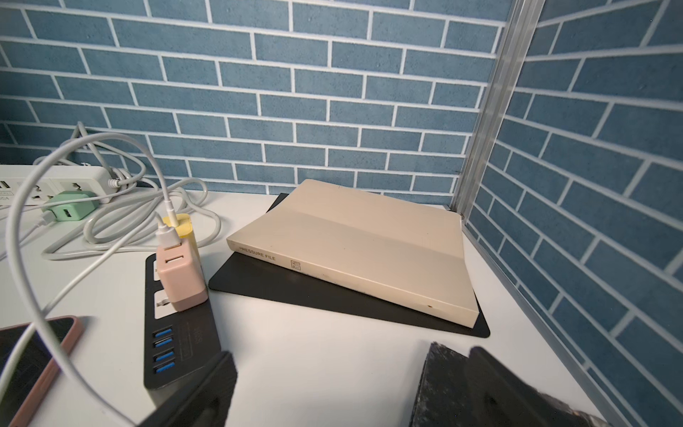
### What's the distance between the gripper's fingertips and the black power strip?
About 16.9 centimeters straight-line.

